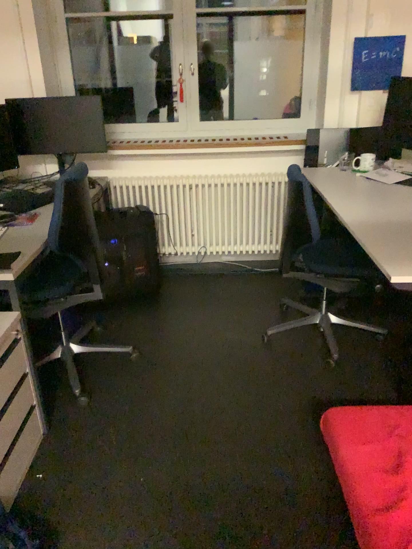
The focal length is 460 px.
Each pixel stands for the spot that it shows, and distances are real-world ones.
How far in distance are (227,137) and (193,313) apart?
127 centimetres

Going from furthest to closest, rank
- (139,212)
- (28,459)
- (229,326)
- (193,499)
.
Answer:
1. (139,212)
2. (229,326)
3. (28,459)
4. (193,499)

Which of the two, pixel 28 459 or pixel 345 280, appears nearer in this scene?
pixel 28 459

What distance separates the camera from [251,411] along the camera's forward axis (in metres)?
2.06

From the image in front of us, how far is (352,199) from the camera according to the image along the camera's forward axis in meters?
2.12

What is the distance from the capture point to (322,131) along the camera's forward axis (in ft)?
9.47

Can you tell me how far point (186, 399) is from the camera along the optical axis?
7.07 ft

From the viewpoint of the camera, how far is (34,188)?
2467mm

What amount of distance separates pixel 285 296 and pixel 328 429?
1647 mm

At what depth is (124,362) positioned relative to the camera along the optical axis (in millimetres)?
2434

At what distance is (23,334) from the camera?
67.9 inches

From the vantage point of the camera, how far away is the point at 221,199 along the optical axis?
339 centimetres

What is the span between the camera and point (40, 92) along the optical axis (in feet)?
9.61

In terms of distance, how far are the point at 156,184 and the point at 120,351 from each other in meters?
1.37

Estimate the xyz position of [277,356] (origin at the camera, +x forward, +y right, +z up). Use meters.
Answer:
(2.45, 0.38, -0.47)

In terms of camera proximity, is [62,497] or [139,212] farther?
[139,212]

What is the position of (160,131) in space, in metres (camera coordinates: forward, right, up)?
(3.20, -0.31, 0.96)

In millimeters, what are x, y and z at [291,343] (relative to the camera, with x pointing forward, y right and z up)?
(2557, 486, -418)

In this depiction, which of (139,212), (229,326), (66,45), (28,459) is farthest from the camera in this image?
(66,45)

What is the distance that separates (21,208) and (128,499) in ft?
4.90

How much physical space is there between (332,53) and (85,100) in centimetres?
159

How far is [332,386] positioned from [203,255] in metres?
1.60
